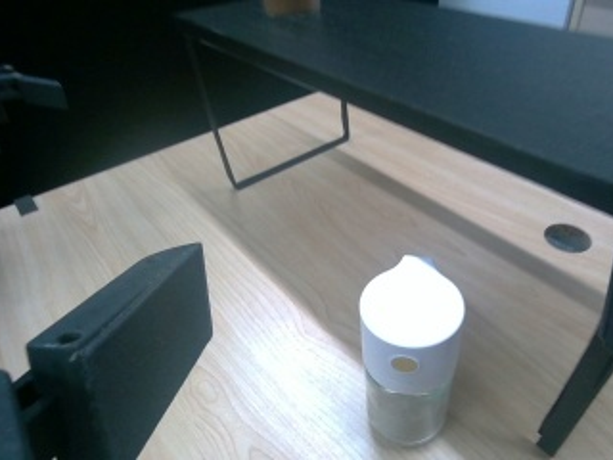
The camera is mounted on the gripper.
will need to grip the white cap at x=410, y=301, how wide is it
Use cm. Just about 6.5 cm.
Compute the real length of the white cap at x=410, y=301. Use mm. 94 mm, roughly.
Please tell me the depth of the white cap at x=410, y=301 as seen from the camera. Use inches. Estimated at 11.0 in.
